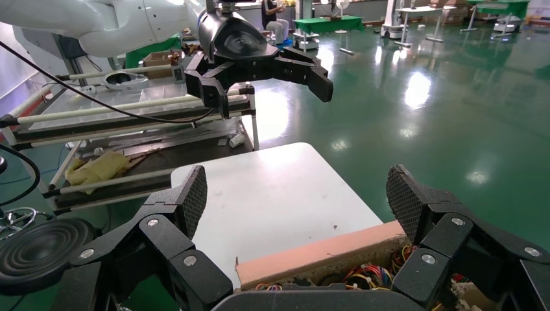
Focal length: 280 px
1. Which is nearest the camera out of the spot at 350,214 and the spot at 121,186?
spot at 350,214
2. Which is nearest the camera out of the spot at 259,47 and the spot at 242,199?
spot at 259,47
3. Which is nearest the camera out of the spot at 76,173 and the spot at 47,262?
spot at 47,262
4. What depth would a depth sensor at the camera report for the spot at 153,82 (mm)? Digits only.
1717
